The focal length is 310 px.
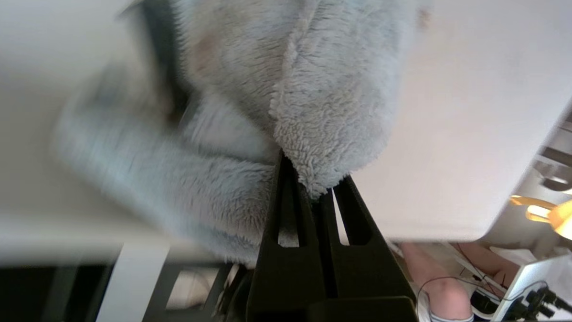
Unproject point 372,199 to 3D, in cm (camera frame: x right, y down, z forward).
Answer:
(7.9, 3.6, 28.4)

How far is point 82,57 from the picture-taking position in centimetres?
17.6

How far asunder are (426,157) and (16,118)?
30.2 centimetres

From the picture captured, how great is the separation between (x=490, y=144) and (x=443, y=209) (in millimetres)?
84

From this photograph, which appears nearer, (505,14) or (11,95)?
(11,95)

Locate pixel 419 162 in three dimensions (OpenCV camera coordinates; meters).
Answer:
(0.124, 0.002, 0.284)

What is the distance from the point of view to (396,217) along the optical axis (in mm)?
310

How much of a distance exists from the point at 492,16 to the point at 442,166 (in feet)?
0.44

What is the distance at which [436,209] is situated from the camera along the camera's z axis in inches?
13.11

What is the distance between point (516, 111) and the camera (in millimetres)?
308

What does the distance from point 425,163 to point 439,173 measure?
30mm

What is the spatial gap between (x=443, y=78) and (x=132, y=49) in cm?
22.7

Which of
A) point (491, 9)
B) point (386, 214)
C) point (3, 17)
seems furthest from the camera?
point (386, 214)

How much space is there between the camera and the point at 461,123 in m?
0.28

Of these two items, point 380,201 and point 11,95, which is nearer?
point 11,95

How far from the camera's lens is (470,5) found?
0.23 meters

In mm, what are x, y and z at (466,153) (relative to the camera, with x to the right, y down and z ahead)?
(181, -7, 308)

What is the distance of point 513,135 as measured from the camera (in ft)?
1.07

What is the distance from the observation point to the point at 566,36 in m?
0.29

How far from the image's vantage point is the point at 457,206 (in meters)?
0.35

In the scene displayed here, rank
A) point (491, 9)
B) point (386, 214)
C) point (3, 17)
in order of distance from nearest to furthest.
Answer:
point (3, 17) → point (491, 9) → point (386, 214)

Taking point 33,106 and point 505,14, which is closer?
point 33,106

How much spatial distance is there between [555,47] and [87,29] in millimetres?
387
